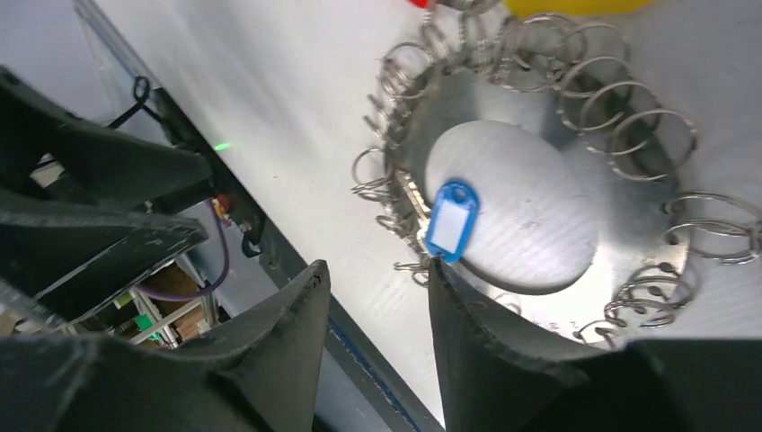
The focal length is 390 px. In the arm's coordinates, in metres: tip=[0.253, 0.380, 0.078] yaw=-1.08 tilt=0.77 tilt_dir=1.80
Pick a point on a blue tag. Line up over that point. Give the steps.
Blue tag: pixel (456, 202)
Where the gripper would land: (465, 197)
Error right in the image ≈ -0.003 m
Error up in the image ≈ -0.004 m
Image right, in the arm's axes = (cos(yaw), sin(yaw)) = (cos(-1.08), sin(-1.08)) = (0.471, -0.882)
Image up, in the arm's axes = (-sin(yaw), cos(yaw)) = (0.882, 0.471)
Move = error right * image right + error up * image up = -0.003 * (0.471, -0.882) + (-0.004) * (0.882, 0.471) = (-0.005, 0.001) m
Goal = tip + move = (0.253, 0.380) + (-0.005, 0.001) = (0.248, 0.381) m
Length of the move = sqrt((-0.005)^2 + 0.001^2) = 0.005 m
Lined up already (within 0.02 m)? 0.005 < 0.02, so yes
